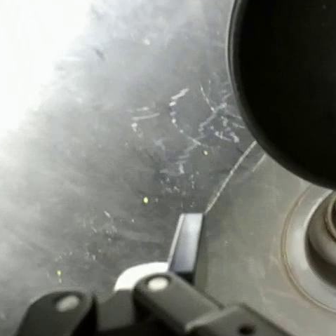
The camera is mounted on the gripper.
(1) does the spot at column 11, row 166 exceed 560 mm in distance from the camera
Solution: Nope.
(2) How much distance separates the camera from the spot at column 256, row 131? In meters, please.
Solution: Approx. 0.199 m.
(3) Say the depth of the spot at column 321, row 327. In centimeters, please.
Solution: Approx. 31.9 cm.
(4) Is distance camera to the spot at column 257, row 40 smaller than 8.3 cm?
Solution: Nope.
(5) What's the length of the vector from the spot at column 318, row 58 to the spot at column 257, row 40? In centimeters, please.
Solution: Approx. 4.1 cm.
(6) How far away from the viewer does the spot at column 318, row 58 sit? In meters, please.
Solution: Approx. 0.225 m.
